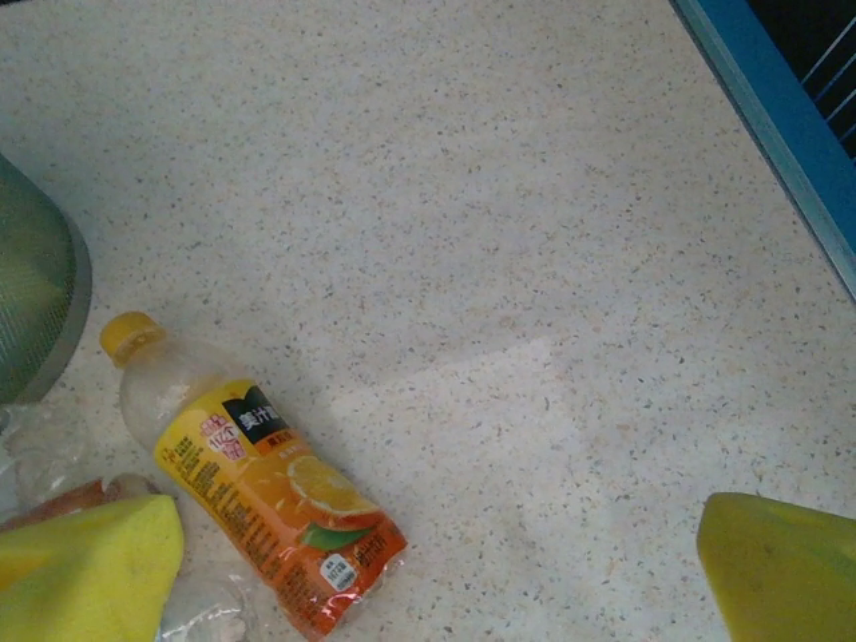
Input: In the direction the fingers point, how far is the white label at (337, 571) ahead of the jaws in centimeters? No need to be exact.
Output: 9 centimetres
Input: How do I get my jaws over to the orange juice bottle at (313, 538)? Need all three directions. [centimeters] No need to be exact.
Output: left: 5 centimetres, down: 11 centimetres, forward: 10 centimetres
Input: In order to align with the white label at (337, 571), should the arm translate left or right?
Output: left
